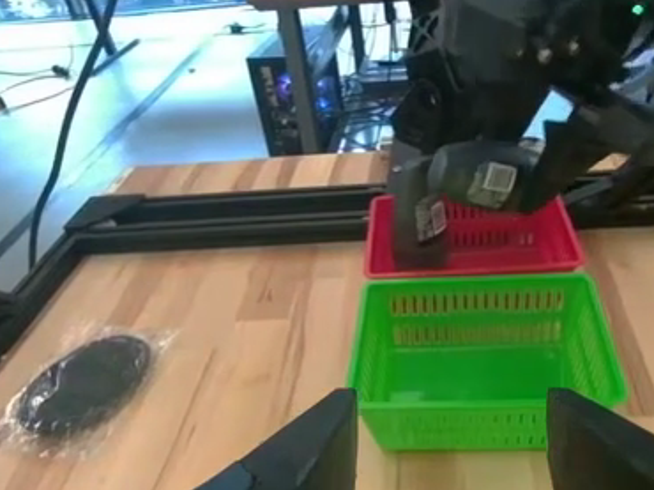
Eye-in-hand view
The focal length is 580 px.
If this image were spun half a turn, would the gripper appear left of the black disc? yes
A gripper heading camera-right to come level with the black disc halts here. Which error is this, overshot or stopped short? overshot
Would the red tray at (504,241) mostly fit inside a crop of the image's left half? no
